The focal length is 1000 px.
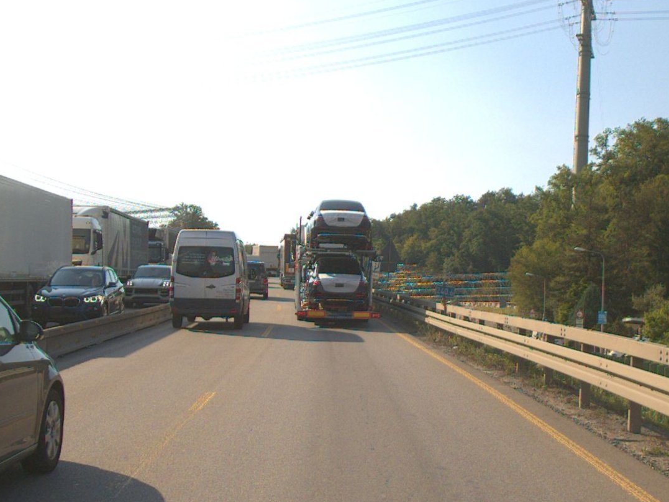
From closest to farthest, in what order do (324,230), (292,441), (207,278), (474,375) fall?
1. (292,441)
2. (474,375)
3. (207,278)
4. (324,230)

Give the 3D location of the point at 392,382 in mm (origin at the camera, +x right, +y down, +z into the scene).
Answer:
(834, 1790, 14293)

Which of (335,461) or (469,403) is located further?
(469,403)

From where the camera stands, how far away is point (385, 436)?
9.45 metres

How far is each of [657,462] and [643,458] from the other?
5.2 inches

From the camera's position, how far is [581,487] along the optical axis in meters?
7.22

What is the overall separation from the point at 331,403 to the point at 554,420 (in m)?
2.64

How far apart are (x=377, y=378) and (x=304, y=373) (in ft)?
4.33

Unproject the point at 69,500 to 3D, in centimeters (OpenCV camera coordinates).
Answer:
(-177, 159, 673)

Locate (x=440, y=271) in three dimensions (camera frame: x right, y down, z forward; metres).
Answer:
(2.65, 0.48, 25.08)

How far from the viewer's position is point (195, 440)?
9197 millimetres

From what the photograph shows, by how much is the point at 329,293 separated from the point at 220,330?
5.47 m

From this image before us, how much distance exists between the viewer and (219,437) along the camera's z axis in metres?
9.20

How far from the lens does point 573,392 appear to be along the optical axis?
13.7 metres

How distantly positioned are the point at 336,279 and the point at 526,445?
68.7 feet

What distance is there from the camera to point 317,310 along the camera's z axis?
30.1 metres

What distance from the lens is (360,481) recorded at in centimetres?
736

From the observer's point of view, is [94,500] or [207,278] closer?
[94,500]

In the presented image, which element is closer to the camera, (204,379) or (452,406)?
(452,406)

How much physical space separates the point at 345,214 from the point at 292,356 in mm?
11680

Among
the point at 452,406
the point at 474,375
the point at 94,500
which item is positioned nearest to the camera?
the point at 94,500

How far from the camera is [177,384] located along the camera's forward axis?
13767mm

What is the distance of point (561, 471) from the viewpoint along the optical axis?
7780 millimetres
